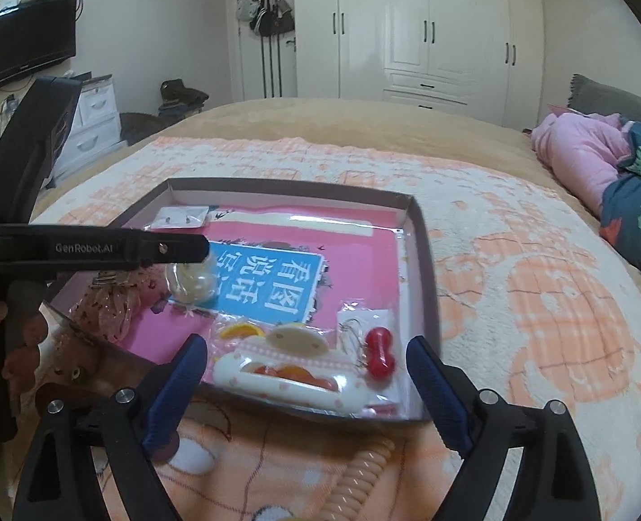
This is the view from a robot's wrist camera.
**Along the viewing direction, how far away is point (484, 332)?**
roughly 18 cm

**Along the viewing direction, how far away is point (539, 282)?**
roughly 22 cm

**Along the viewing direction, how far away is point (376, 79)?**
roughly 206 cm

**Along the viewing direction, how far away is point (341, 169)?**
roughly 39 cm

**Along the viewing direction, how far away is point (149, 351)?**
roughly 16 cm

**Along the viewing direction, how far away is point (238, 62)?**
roughly 256 cm

